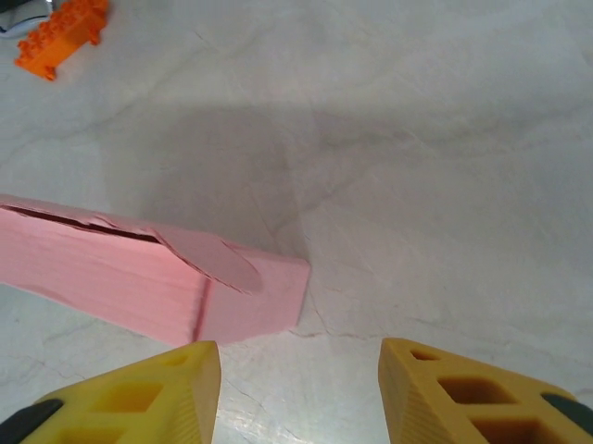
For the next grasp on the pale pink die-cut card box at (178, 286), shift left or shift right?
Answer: left
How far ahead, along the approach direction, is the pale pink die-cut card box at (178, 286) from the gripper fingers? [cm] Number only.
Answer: 4.8
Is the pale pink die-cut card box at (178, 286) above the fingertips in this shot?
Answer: yes
